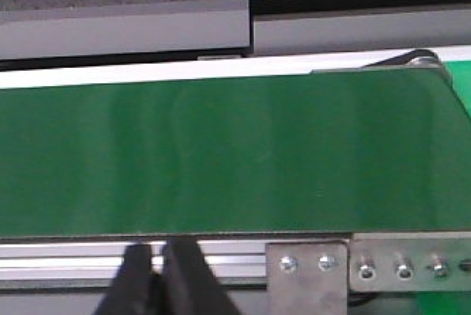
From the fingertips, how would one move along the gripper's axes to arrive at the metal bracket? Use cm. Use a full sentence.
In the end effector's own frame, reaching the metal bracket takes a move of 6.2 cm right, 11.2 cm down and 15.4 cm forward.
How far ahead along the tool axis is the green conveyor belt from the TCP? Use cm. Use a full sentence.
To be level with the green conveyor belt, the gripper must still advance 22.2 cm.
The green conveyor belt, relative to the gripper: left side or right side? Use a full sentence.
For alignment with the green conveyor belt, the direction of travel is left.
